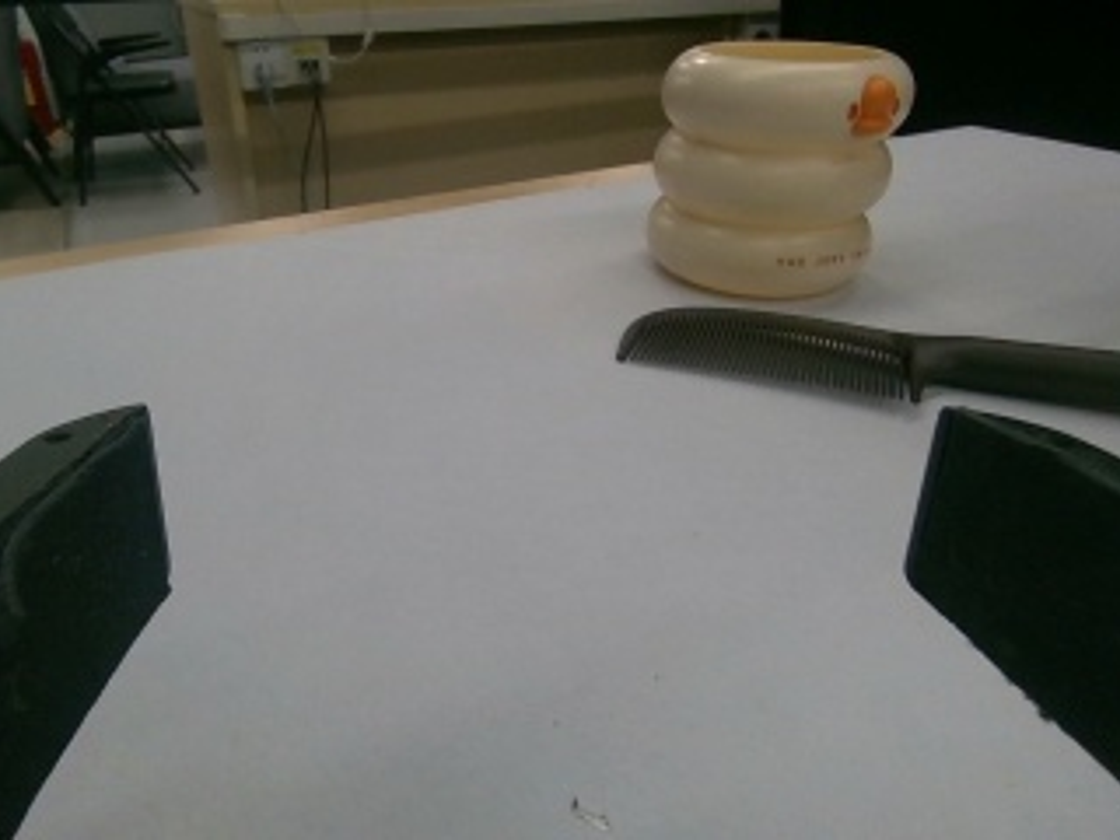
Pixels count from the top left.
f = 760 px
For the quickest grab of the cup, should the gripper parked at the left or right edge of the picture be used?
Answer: right
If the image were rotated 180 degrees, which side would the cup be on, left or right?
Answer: left
